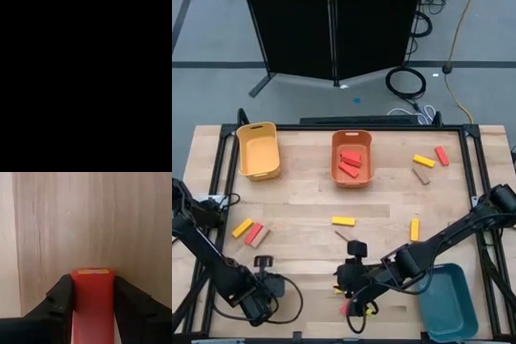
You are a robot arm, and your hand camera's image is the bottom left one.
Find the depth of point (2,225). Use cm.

10.3 cm.

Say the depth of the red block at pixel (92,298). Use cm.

9.6 cm.

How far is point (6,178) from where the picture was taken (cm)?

10.0 cm.

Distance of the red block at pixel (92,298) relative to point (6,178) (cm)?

8.6 cm.

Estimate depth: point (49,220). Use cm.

10.3 cm.

